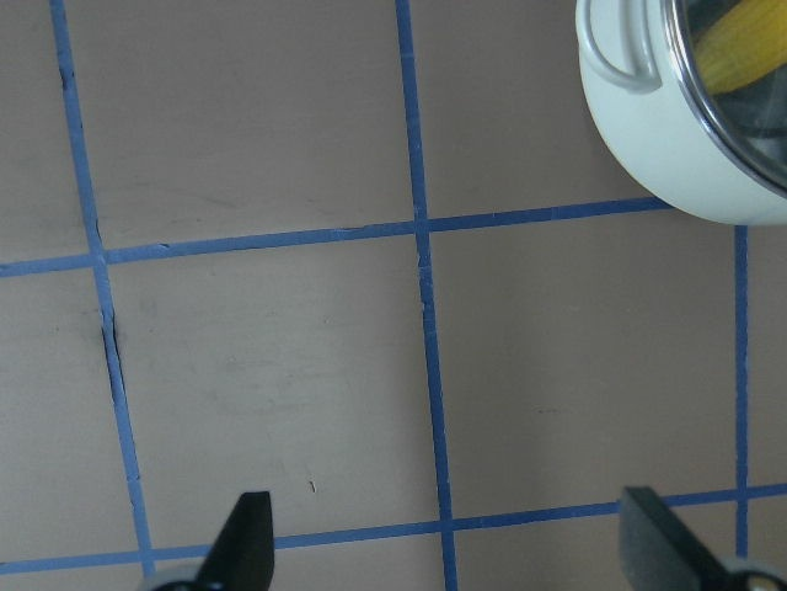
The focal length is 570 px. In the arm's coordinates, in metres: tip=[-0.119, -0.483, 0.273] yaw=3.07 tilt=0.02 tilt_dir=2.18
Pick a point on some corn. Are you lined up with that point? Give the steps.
Corn: at (744, 46)
Spot straight below the gripper: (407, 328)
Offset right in the picture ≈ 0.195 m
Offset up in the picture ≈ 0.179 m
Picture right, in the arm's axes = (cos(yaw), sin(yaw)) = (cos(3.07), sin(3.07)) = (-0.997, 0.072)
Picture up, in the arm's axes = (-sin(yaw), cos(yaw)) = (-0.072, -0.997)
Move = offset right × picture right + offset up × picture up = 0.195 × (-0.997, 0.072) + 0.179 × (-0.072, -0.997) = (-0.207, -0.164) m
Target = tip + move = (-0.119, -0.483) + (-0.207, -0.164) = (-0.326, -0.647) m
Length of the move = √((-0.207)² + (-0.164)²) = 0.264 m
Lined up (within 0.02 m)? 0.264 ≥ 0.02, so no
